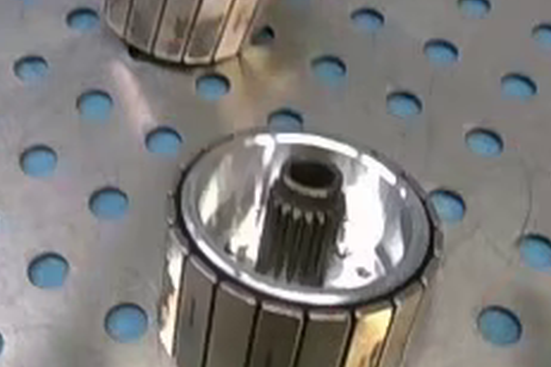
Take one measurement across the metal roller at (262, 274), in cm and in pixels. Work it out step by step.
Actual size ~ 3.3 cm
Opposite edges: (168, 265), (425, 291)
Size in the image = sqrt((425 - 168)**2 + (291 - 265)**2) = 258 px
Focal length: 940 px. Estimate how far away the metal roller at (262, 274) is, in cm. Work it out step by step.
Distance from the camera = focal length * actual size / size in the image = 940 * 3.3 / 258 = 12.0 cm
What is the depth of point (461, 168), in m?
0.155
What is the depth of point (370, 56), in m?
0.171
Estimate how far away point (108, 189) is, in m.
0.154
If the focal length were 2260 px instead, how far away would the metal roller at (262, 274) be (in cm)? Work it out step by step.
Distance from the camera = focal length * actual size / size in the image = 2260 * 3.3 / 258 = 28.9 cm
